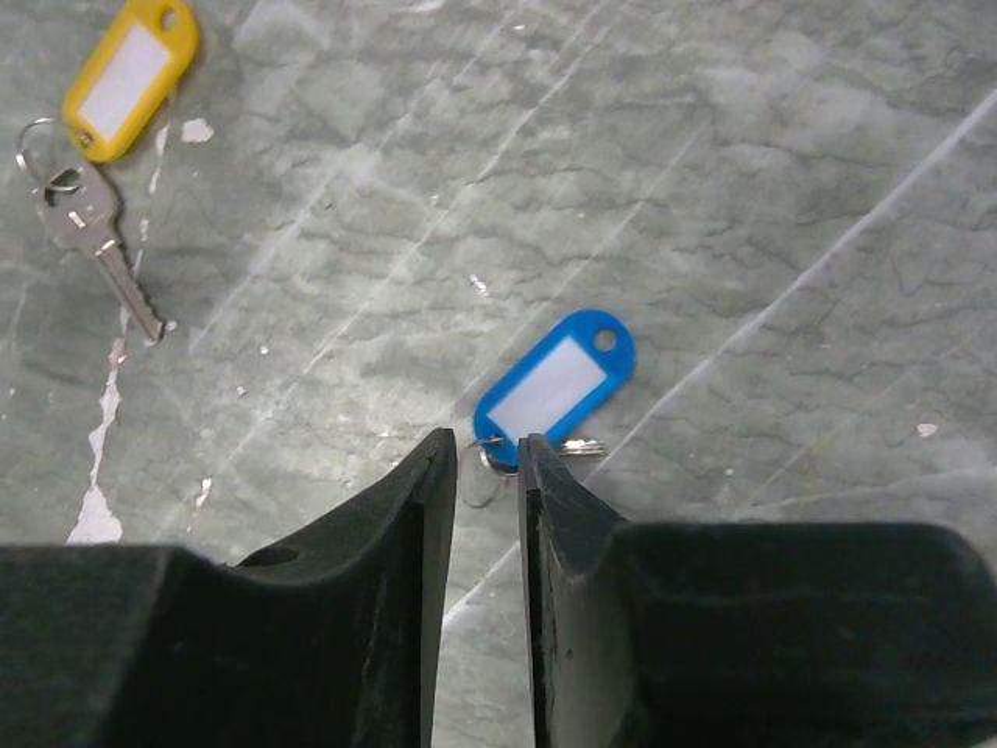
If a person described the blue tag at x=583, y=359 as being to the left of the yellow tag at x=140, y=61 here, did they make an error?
yes

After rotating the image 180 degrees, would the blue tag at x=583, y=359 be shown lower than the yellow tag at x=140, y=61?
no

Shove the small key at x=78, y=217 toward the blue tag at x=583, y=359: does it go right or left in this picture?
right

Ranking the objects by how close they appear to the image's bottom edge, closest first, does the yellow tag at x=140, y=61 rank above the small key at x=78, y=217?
no

